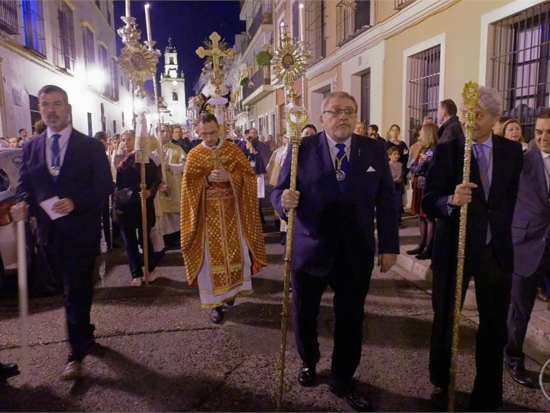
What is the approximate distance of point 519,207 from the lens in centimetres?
317

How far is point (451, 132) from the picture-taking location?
3.84m

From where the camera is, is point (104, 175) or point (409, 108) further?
point (409, 108)

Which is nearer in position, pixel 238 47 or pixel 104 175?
pixel 104 175

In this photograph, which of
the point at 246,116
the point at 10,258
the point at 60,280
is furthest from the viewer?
the point at 246,116

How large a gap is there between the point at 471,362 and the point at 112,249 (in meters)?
5.96

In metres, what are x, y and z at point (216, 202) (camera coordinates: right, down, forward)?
(-0.57, -0.04, 4.53)

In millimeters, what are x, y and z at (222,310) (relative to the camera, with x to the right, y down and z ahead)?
(-510, 1022, 4532)

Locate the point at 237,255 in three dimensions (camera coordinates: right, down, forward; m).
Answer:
(-0.37, 0.49, 4.62)

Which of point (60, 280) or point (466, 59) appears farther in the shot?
point (466, 59)

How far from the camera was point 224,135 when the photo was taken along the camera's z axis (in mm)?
4822

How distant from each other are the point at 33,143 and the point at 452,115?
400cm

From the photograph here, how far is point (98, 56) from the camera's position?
81.5 feet

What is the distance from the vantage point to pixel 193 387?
325 cm

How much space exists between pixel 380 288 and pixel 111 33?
29432mm

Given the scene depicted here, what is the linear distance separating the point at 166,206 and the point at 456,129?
15.4 ft

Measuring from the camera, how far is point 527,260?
3061mm

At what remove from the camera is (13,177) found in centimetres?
506

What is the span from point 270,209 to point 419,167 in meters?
5.52

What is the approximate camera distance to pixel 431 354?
9.98 feet

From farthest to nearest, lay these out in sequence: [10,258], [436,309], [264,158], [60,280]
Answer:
[264,158]
[10,258]
[60,280]
[436,309]

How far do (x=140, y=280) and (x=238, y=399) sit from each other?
2946 mm

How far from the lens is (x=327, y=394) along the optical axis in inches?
123
